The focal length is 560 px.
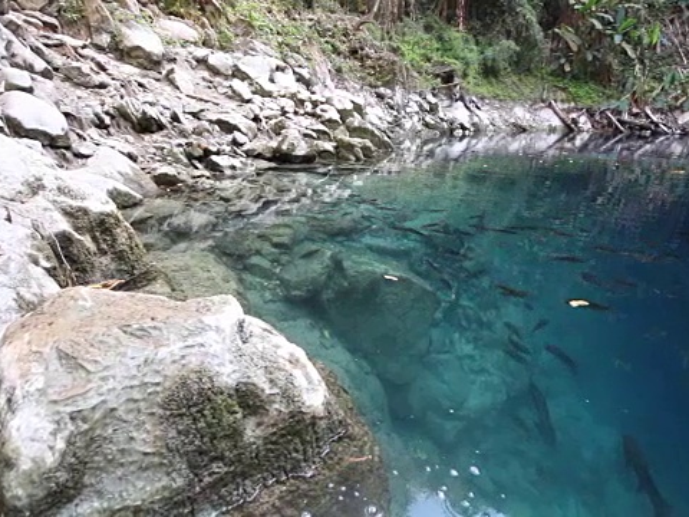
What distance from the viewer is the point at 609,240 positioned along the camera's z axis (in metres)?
6.09

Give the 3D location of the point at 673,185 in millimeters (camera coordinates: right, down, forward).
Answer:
(5844, -1287, 9838)

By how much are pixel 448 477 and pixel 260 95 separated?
8.33 metres

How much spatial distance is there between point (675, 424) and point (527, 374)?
798 millimetres

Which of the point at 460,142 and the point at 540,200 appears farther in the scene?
the point at 460,142

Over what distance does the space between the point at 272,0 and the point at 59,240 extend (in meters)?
12.6

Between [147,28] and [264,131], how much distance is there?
253cm

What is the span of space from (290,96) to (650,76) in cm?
1595

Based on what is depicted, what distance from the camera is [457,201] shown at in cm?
743

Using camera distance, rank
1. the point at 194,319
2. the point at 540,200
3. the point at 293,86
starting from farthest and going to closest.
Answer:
the point at 293,86 > the point at 540,200 > the point at 194,319

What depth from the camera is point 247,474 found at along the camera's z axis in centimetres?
197

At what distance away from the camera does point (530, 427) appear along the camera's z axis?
2.83 metres

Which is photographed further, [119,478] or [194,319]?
[194,319]

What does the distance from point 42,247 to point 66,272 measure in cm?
19

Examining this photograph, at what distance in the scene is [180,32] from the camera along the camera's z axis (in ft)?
32.4

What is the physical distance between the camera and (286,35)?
507 inches

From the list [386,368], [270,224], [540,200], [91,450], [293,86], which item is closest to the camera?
[91,450]

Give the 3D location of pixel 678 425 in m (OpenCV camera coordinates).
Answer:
(1.70, 0.85, 2.82)

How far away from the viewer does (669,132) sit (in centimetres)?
1859

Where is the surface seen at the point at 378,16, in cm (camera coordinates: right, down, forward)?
(101, -718, 1671)

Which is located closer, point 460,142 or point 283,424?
point 283,424

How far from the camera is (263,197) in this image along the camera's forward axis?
6.42 m

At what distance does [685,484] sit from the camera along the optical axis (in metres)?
2.41
